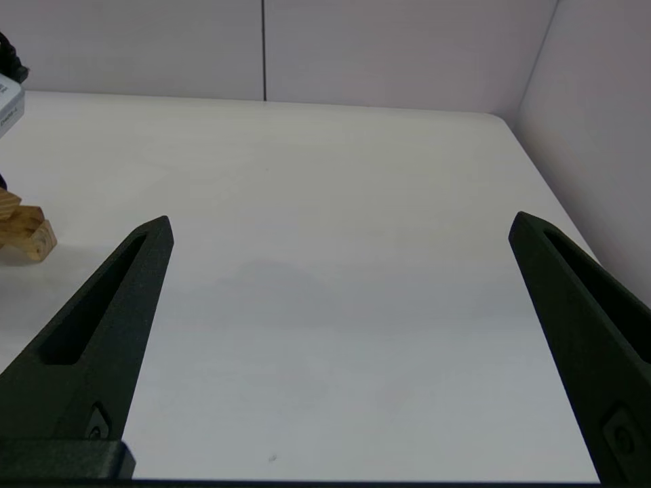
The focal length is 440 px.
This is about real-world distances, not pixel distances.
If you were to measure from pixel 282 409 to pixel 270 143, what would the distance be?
378 millimetres

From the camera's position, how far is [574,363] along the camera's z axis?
92 mm

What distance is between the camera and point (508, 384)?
0.31m

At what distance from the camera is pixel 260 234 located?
0.42m

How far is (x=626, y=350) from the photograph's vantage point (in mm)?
77

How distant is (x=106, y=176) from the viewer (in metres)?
0.49

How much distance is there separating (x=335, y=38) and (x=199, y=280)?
42.3 centimetres

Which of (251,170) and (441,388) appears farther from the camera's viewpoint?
(251,170)

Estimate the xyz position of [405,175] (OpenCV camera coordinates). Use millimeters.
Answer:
(93, -81, 523)

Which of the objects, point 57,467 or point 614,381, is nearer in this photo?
point 57,467

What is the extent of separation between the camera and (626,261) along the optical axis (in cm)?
42.6

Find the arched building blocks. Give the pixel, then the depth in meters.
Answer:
[39,246], 0.370 meters

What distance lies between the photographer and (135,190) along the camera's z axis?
47.2 cm

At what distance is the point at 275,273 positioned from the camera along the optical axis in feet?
1.25

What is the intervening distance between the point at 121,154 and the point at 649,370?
0.57 metres

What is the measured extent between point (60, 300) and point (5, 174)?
0.809 ft

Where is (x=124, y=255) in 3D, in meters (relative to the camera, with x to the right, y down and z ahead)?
(-0.048, 0.003, 0.101)

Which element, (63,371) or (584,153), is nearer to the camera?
(63,371)
